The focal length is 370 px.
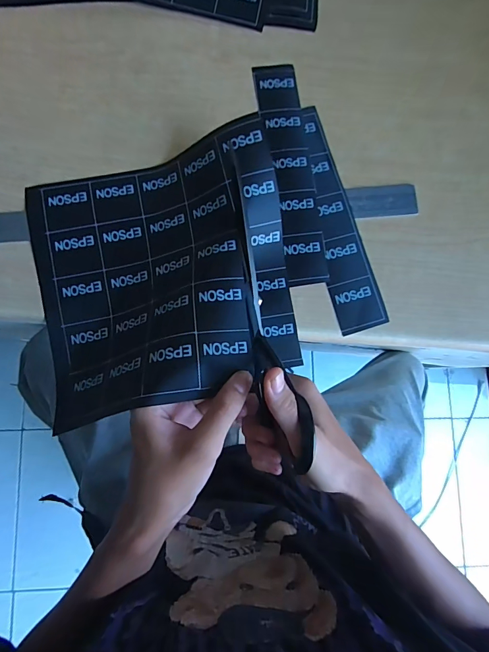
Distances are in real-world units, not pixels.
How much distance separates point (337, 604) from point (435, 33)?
1.664 ft

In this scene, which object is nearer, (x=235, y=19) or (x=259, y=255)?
(x=259, y=255)

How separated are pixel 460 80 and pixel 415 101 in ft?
0.17

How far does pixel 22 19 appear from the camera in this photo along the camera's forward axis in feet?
1.09

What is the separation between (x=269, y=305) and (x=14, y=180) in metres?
0.24

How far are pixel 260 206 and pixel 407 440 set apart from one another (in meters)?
0.43

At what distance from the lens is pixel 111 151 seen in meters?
0.32

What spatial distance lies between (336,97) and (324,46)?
53 mm

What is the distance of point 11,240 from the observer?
30.6 cm

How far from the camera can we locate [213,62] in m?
0.34

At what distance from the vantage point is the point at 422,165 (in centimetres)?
33.8

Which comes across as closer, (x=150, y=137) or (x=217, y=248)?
(x=217, y=248)

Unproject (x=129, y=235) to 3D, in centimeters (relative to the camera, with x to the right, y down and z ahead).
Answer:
(-9.8, -7.7, 31.2)

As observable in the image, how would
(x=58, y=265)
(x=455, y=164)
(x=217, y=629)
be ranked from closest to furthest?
(x=217, y=629)
(x=58, y=265)
(x=455, y=164)

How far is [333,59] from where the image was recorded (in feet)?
1.14

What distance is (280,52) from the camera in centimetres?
34.6

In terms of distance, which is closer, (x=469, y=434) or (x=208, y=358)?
(x=208, y=358)

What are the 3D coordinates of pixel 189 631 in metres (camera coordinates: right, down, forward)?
(-0.035, 0.194, 0.232)

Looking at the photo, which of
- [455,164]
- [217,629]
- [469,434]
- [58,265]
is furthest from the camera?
[469,434]

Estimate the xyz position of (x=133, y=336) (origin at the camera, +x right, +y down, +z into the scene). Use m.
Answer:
(-0.087, 0.008, 0.285)

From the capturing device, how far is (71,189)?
315 millimetres

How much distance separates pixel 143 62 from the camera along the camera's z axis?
0.34m

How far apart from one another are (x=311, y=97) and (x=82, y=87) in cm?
20.7
